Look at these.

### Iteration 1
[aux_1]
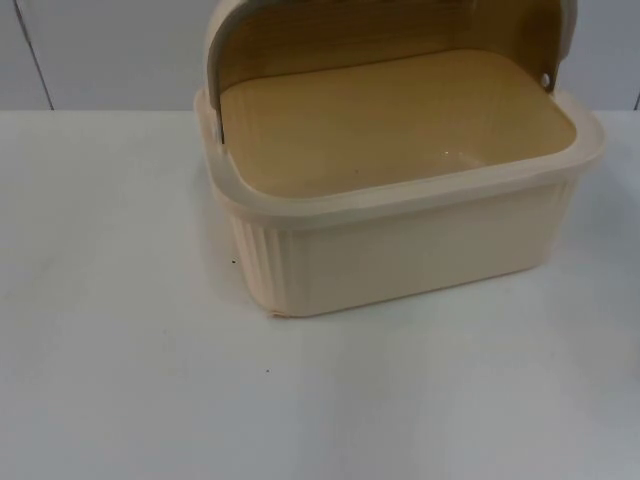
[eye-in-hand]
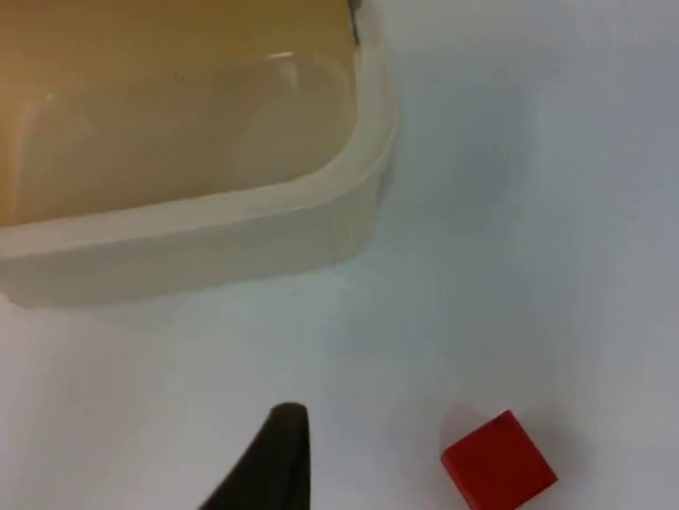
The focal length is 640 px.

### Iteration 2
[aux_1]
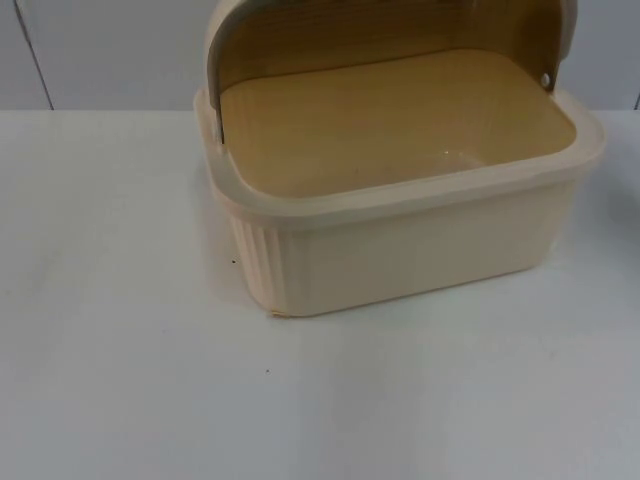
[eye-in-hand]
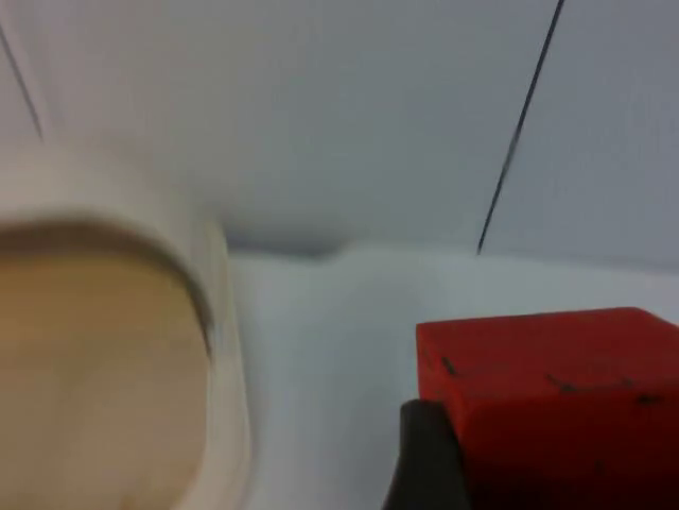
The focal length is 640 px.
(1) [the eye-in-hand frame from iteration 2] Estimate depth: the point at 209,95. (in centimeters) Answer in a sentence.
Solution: The picture puts the point at 209,95 at a depth of 52 cm.
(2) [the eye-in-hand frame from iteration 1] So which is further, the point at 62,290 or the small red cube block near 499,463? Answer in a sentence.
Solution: Of the point at 62,290 and the small red cube block near 499,463, the more distant from the viewpoint is the point at 62,290.
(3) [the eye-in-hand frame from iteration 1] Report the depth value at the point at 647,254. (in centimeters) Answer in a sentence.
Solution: Measured from the camera, the point at 647,254 is 49 cm away.
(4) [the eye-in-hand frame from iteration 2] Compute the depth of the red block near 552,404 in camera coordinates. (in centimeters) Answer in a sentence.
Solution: The red block near 552,404 lies at roughly 10 cm from the camera.
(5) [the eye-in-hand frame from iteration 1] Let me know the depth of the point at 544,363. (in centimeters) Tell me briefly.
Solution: The point at 544,363 is at a depth of 46 cm.
